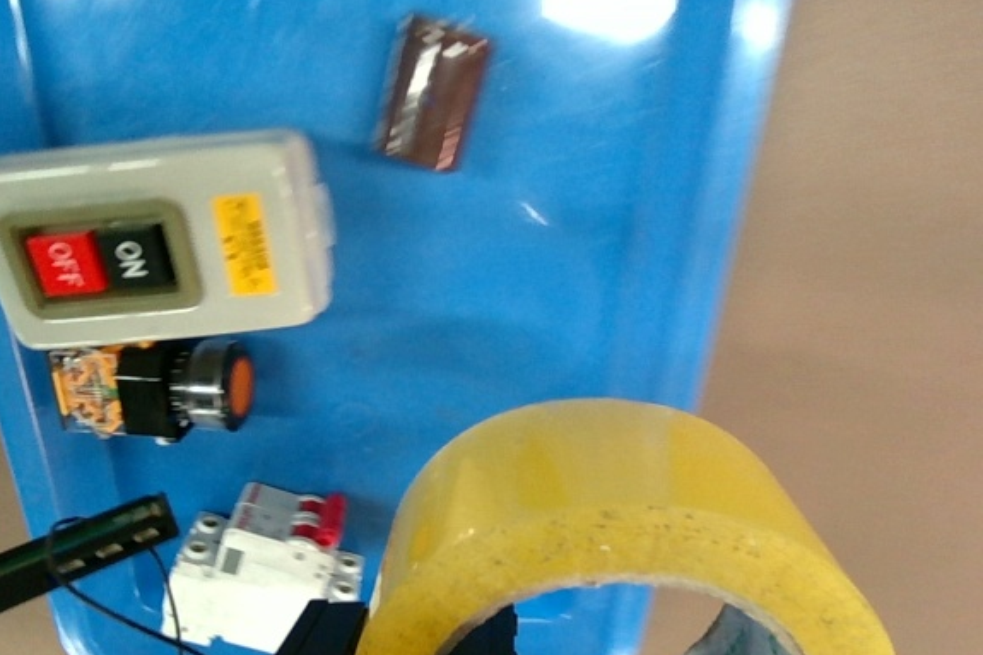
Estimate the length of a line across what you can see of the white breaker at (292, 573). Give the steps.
Real size ≈ 7.7 cm
Edges: (179, 556), (359, 583)
Size in the image = √((359 - 179)² + (583 - 556)²) = 182 px
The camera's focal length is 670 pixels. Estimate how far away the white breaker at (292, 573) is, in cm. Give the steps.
Distance from the camera = focal length × real size / size in the image = 670 × 7.7 / 182 = 28.3 cm
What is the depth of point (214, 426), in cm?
24.3
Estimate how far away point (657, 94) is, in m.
0.22
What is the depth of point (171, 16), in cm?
20.9
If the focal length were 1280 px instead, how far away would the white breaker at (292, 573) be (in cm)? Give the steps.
Distance from the camera = focal length × real size / size in the image = 1280 × 7.7 / 182 = 54.2 cm
